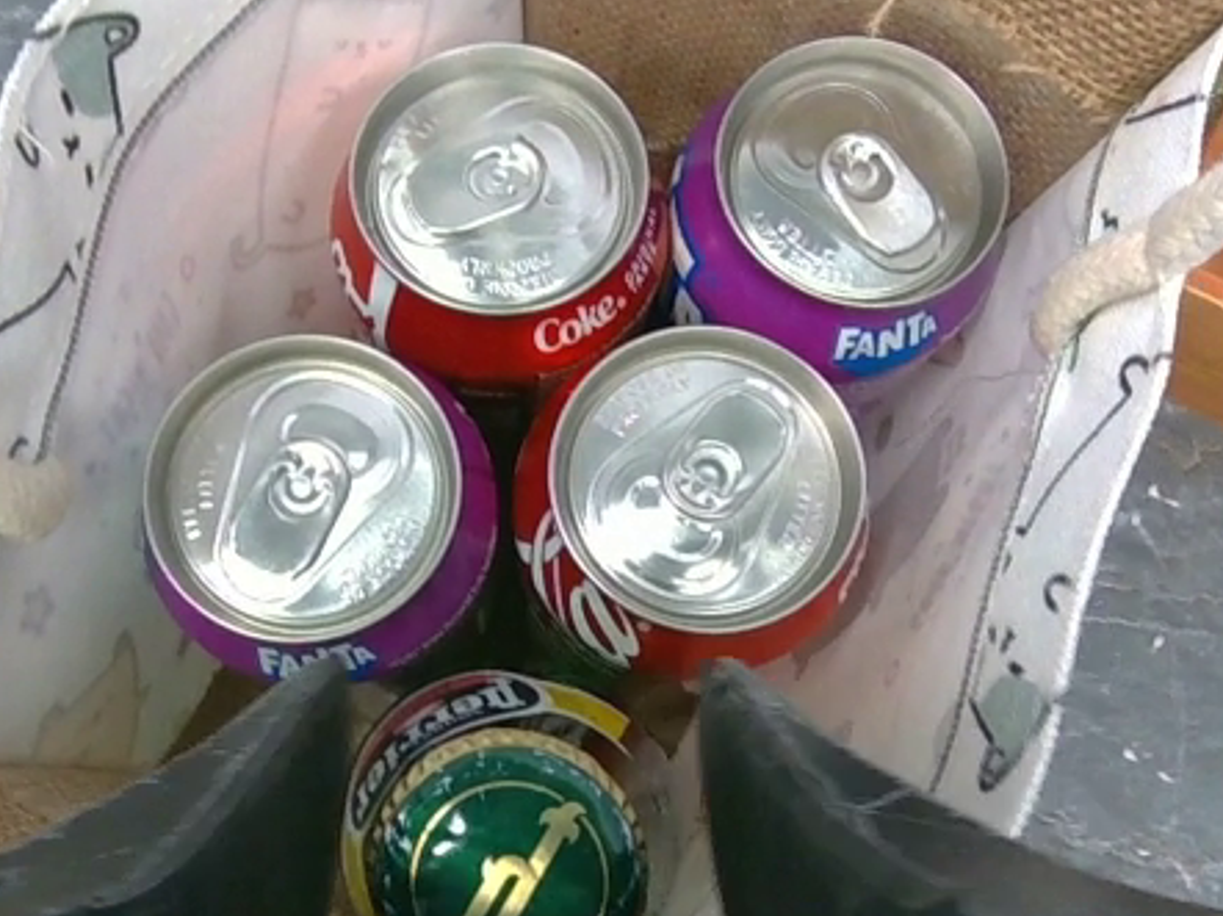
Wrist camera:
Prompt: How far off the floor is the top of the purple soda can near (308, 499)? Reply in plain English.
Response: It reaches 116 mm.

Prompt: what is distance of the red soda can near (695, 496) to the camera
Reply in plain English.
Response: About 182 mm from the camera.

